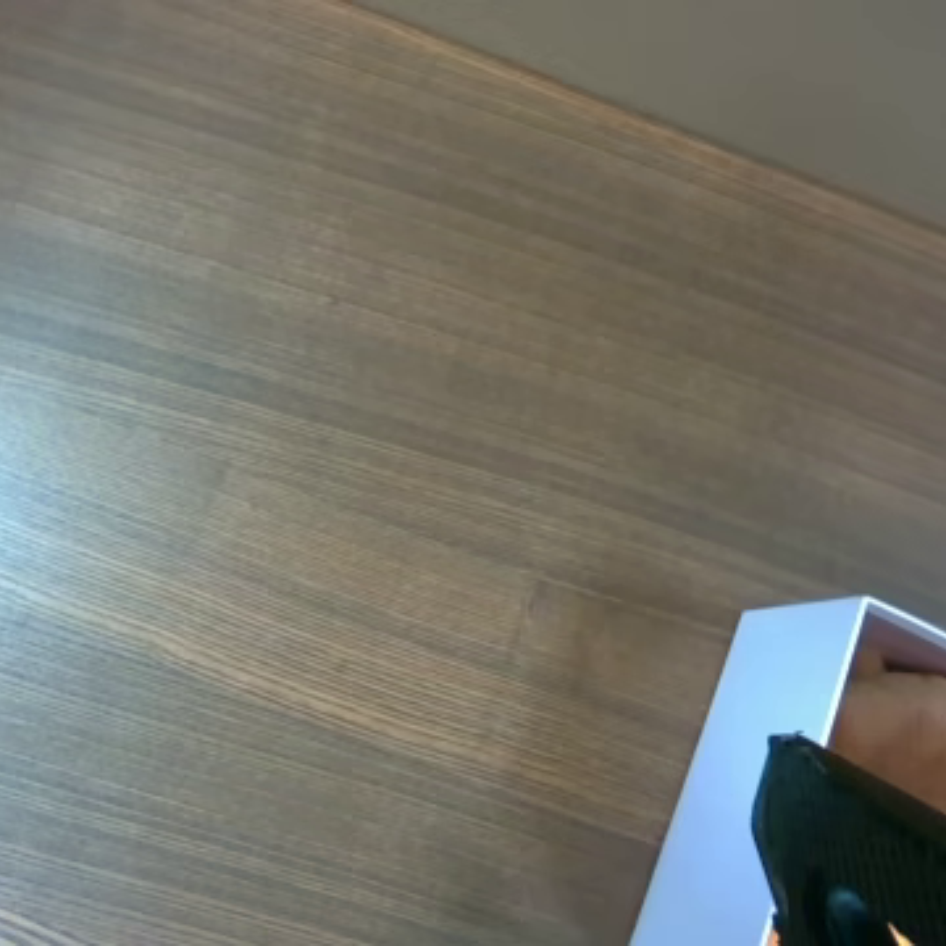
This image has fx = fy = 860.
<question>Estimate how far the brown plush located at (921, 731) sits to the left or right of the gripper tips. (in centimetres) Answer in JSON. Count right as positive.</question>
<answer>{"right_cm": 23.4}</answer>
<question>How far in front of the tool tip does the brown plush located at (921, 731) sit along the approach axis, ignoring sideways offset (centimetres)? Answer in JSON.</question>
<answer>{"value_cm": 19.6}</answer>
